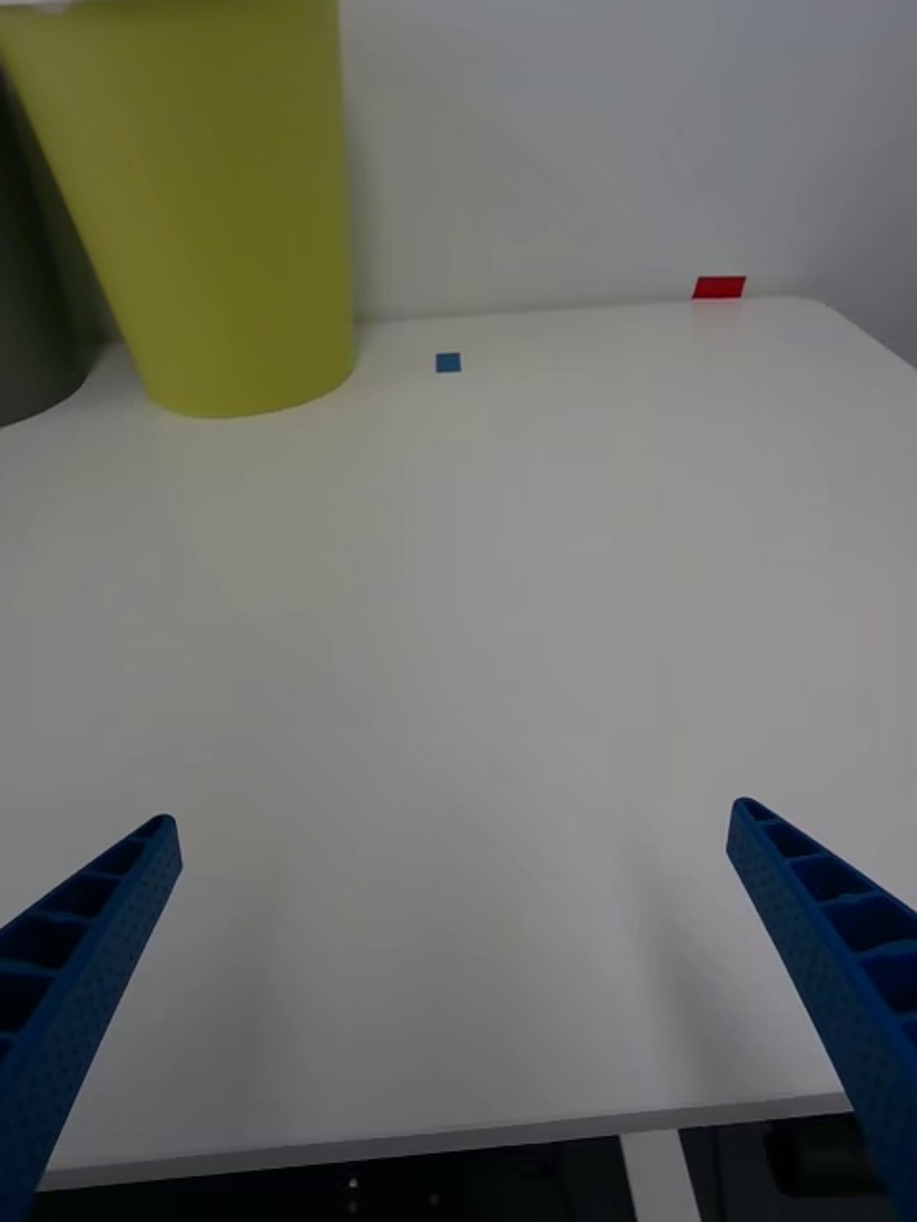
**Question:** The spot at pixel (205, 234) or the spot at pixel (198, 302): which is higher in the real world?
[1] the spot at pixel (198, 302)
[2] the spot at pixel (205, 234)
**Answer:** 2

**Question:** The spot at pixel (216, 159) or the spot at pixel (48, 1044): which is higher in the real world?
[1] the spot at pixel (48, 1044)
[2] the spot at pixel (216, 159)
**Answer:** 2

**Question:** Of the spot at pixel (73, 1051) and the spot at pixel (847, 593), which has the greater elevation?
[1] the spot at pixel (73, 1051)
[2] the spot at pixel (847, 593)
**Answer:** 1

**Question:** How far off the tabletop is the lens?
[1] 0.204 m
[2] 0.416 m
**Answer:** 1

